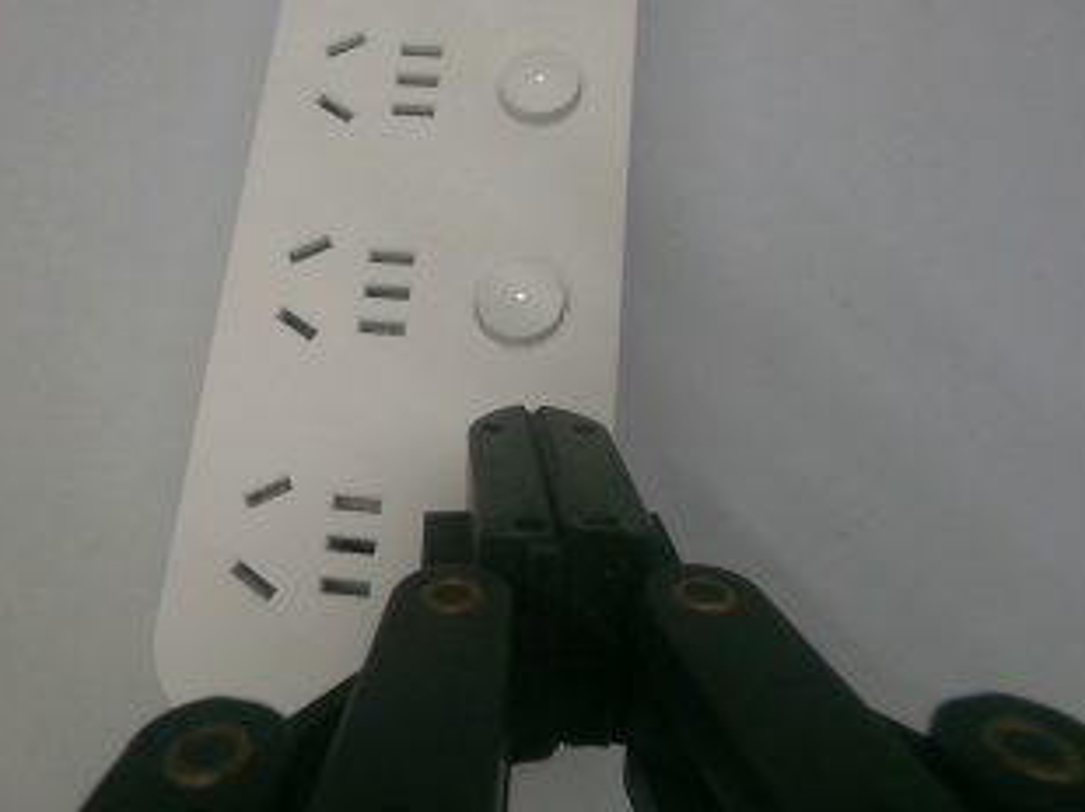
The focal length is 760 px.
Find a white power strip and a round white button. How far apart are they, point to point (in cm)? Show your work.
White power strip: at (421, 299), depth ≈ 12.2 cm
Round white button: at (540, 78), depth ≈ 12.9 cm
Difference across the image ≈ 4.4 cm
Depth difference = 12.9 - 12.2 = 0.7 cm
Total distance = sqrt(difference across the image^2 + depth difference^2) = sqrt(4.4^2 + 0.7^2) = 4.5 cm
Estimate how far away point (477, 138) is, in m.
0.129
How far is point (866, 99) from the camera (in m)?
0.166
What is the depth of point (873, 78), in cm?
16.7
